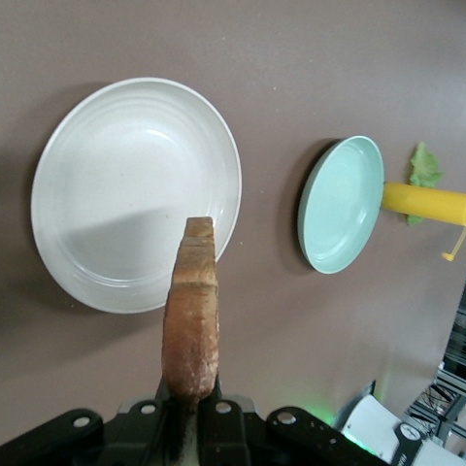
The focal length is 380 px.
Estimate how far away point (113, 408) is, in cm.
38.9
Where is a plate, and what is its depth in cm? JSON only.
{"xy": [140, 159], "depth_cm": 33.1}
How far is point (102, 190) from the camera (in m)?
0.314
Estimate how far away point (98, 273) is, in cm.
32.7
